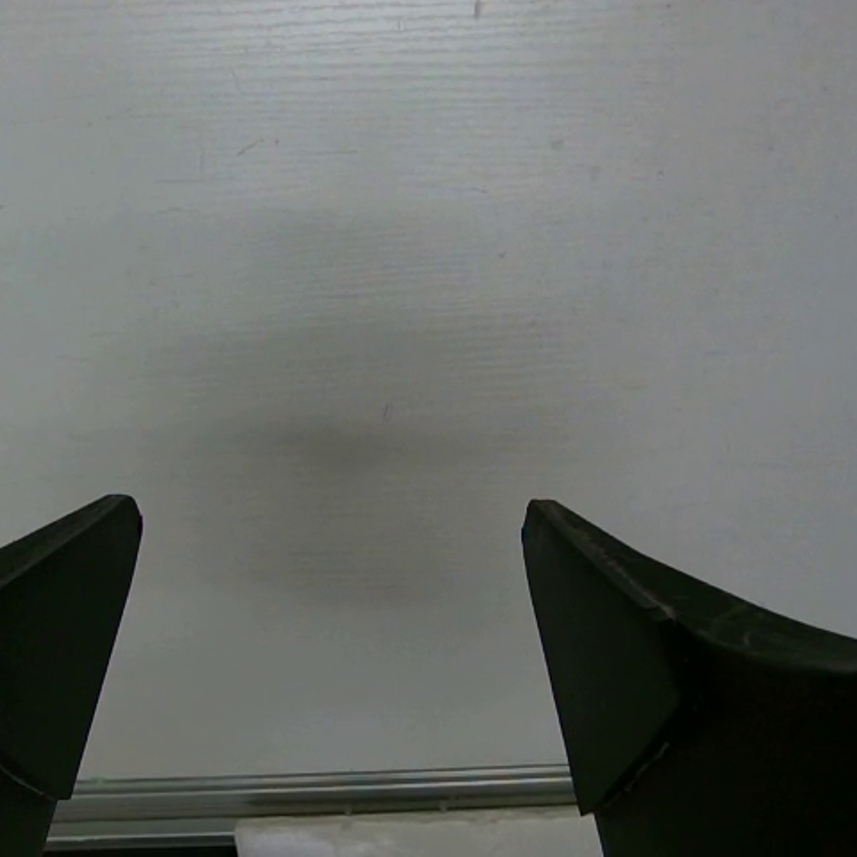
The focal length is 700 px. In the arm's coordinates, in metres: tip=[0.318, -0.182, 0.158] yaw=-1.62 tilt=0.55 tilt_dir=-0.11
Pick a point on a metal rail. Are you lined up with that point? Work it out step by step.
Metal rail: at (313, 793)
Spot straight below the gripper: (330, 358)
Gap right in the picture ~ -0.014 m
Gap up in the picture ~ -0.244 m
Picture right, in the arm's axes = (cos(yaw), sin(yaw)) = (cos(-1.62), sin(-1.62)) = (-0.049, -0.999)
Picture up, in the arm's axes = (-sin(yaw), cos(yaw)) = (0.999, -0.049)
Move = gap right * picture right + gap up * picture up = -0.014 * (-0.049, -0.999) + (-0.244) * (0.999, -0.049) = (-0.243, 0.026) m
Goal = tip + move = (0.318, -0.182) + (-0.243, 0.026) = (0.075, -0.156) m
Length of the move = sqrt((-0.243)**2 + 0.026**2) = 0.244 m
Lined up (within 0.02 m)? 0.244 >= 0.02, so no
